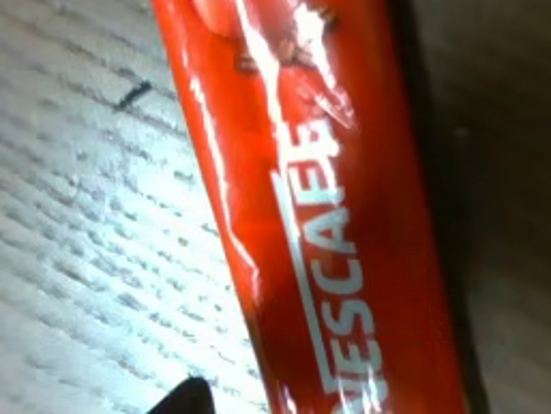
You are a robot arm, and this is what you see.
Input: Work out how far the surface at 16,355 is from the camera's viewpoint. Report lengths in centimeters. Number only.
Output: 12.7
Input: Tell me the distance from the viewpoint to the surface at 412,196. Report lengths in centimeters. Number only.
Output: 9.2
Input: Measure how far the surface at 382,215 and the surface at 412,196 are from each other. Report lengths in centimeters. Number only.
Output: 0.5
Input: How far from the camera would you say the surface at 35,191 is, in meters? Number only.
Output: 0.116
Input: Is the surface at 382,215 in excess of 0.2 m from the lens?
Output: No.
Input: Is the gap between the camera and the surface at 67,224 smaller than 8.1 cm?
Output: No.
